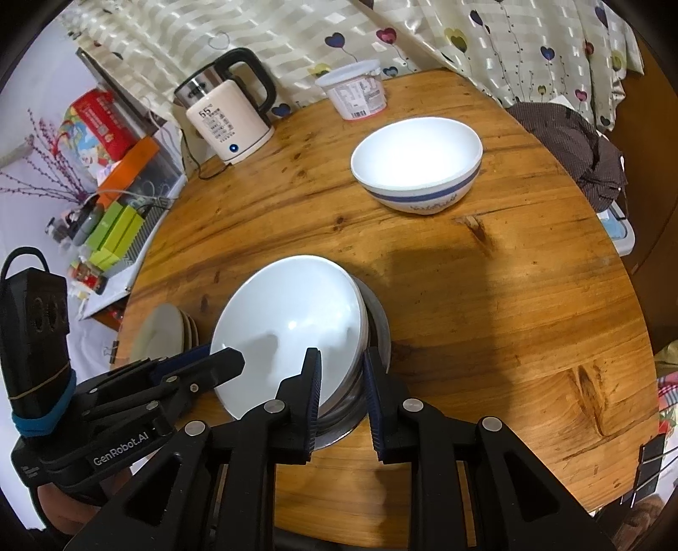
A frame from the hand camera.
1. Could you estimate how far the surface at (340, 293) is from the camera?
0.162 m from the camera.
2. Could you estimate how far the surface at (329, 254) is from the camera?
0.246 m from the camera.
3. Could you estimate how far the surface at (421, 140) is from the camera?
0.209 m from the camera.
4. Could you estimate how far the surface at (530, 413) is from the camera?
0.114 m from the camera.
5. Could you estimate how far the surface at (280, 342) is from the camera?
0.186 m from the camera.
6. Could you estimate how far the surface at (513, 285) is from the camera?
0.159 m from the camera.
